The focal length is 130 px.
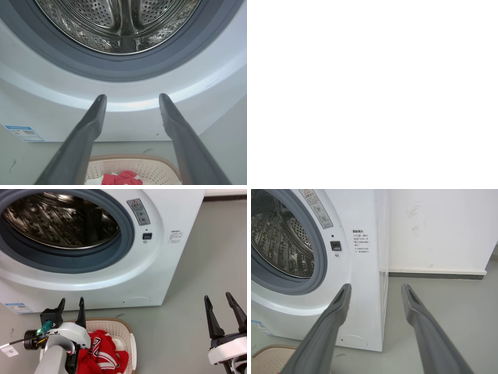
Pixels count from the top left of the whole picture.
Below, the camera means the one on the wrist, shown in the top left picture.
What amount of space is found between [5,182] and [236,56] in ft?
2.25

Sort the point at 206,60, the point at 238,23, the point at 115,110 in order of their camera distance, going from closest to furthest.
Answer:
the point at 238,23, the point at 206,60, the point at 115,110

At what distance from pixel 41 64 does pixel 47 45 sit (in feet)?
0.15

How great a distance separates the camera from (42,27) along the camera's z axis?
237 millimetres

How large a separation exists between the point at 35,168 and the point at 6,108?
245mm

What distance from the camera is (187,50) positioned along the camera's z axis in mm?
215

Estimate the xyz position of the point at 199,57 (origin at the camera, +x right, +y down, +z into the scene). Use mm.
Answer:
(138, -64, 229)

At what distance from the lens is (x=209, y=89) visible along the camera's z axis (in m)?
0.26

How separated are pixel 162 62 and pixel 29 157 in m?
0.52

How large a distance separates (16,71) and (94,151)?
337 mm

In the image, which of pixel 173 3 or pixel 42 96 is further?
pixel 173 3

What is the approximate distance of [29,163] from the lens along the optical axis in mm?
454

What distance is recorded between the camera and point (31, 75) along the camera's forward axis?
0.874ft

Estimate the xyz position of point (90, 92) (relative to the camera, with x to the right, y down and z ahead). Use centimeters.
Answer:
(-7.2, 0.0, 30.1)

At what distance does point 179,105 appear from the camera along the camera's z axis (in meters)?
0.30

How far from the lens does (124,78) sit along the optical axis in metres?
0.27

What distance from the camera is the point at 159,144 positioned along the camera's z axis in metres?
0.50

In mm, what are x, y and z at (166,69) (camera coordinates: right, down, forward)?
(81, -43, 244)

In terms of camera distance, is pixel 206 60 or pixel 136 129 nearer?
pixel 206 60

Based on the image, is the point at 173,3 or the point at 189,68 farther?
the point at 173,3

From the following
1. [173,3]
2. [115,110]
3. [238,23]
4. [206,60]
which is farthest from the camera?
[173,3]

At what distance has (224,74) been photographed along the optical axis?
237 millimetres

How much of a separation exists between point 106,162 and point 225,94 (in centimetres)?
32.3
